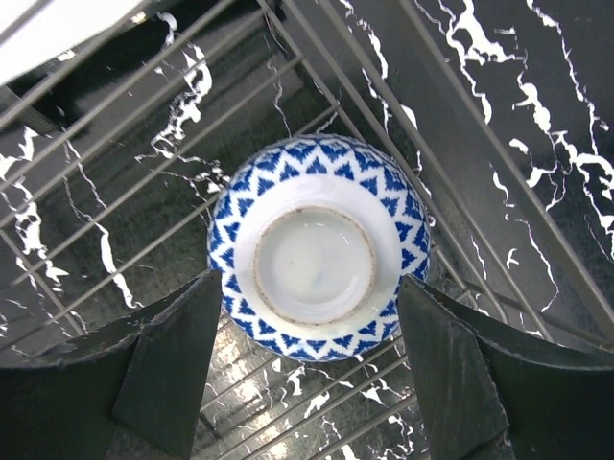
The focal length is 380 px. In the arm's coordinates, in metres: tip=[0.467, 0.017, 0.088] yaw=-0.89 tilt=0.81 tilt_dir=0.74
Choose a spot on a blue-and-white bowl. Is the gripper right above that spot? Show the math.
Blue-and-white bowl: pixel (318, 227)
Spot straight below the gripper: (307, 278)
Gap right in the picture ≈ 0.005 m
Gap up in the picture ≈ 0.022 m
Picture right, in the arm's axes = (cos(yaw), sin(yaw)) = (cos(-0.89), sin(-0.89)) = (0.629, -0.777)
Picture up, in the arm's axes = (-sin(yaw), cos(yaw)) = (0.777, 0.629)
Move = gap right × picture right + gap up × picture up = 0.005 × (0.629, -0.777) + 0.022 × (0.777, 0.629) = (0.020, 0.010) m
Goal = tip + move = (0.467, 0.017) + (0.020, 0.010) = (0.487, 0.027) m
Length of the move = √(0.020² + 0.010²) = 0.022 m
Lined up (within 0.02 m)? 0.022 ≥ 0.02, so no
